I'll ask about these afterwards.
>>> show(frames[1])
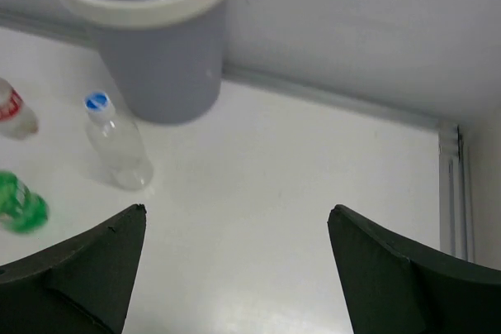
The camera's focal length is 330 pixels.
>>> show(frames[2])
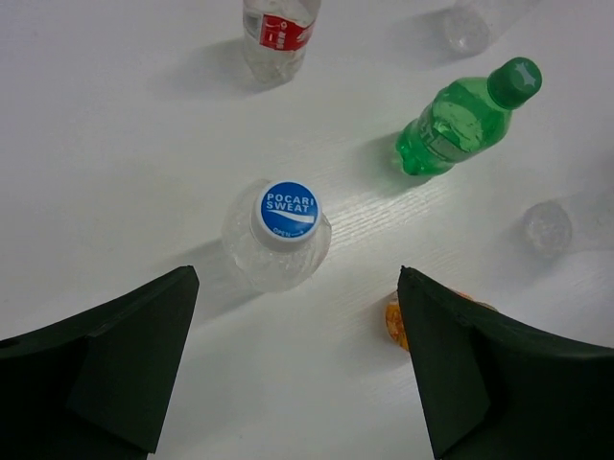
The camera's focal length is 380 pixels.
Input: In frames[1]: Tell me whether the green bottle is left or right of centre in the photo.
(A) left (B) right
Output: A
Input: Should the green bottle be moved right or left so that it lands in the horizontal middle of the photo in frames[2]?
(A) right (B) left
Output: B
